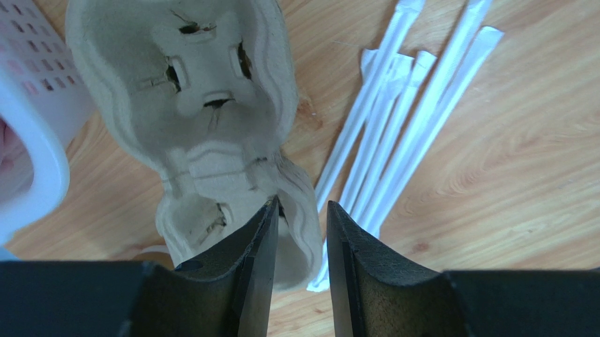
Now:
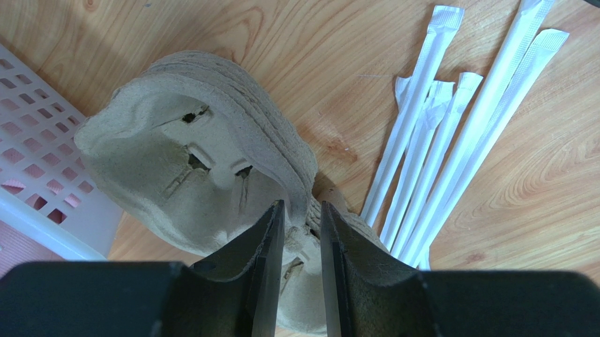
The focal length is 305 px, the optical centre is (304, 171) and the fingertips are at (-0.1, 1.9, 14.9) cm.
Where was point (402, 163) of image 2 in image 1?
[361, 134]
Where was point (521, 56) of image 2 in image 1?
[467, 44]
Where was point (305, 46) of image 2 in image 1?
[290, 4]
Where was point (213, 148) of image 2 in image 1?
[195, 69]
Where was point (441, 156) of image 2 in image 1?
[397, 130]
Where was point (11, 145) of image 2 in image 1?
out of view
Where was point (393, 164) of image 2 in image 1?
[352, 136]
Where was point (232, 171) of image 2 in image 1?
[203, 100]
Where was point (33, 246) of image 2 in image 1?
out of view
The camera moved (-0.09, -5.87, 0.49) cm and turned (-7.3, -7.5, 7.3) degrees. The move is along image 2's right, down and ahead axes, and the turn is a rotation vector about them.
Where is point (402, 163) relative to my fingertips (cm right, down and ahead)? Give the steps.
In image 1: (361, 134)
Lens distortion: small
Without the rotation = (361, 134) rotated by (7.3, 7.5, -7.3) degrees = (398, 82)
Parallax in y = 82 − 163 = -81 px
Pixels from centre = 82 − 171 = -89 px
Depth = (focal length × move down − pixels from centre × move ahead) / parallax = (305 × (-5.87) − (-89) × 0.49) / (-81) = (-1790.35 − (-43.61)) / (-81) = -1746.74 / (-81) = 21.6 cm
Right of the camera = (x − centre x) × depth / focal length = (402 − 304) × 21.6 / 305 = 6.9 cm
Down from the camera = (y − centre y) × depth / focal length = (163 − 171) × 21.6 / 305 = -0.6 cm
Offset = (right, down, depth) − fingertips = (6.9, -0.6, 21.6) − (-0.1, 1.9, 14.9) = (7.0, -2.5, 6.7) cm
Between the fingers? no
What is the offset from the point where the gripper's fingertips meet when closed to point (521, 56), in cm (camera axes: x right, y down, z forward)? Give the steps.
In image 1: (467, 44)
Lens distortion: small
Without the rotation = (467, 44) rotated by (7.3, 7.5, -7.3) degrees = (514, -44)
Parallax in y = -44 − 56 = -100 px
Pixels from centre = -44 − 171 = -215 px
Depth = (focal length × move down − pixels from centre × move ahead) / parallax = (305 × (-5.87) − (-215) × 0.49) / (-100) = (-1790.35 − (-105.35)) / (-100) = -1685 / (-100) = 16.9 cm
Right of the camera ≈ 12.2 cm
Down from the camera ≈ -6.4 cm
Offset = (right, down, depth) − fingertips = (12.2, -6.4, 16.9) − (-0.1, 1.9, 14.9) = (12.3, -8.3, 2.0) cm
Between the fingers? no
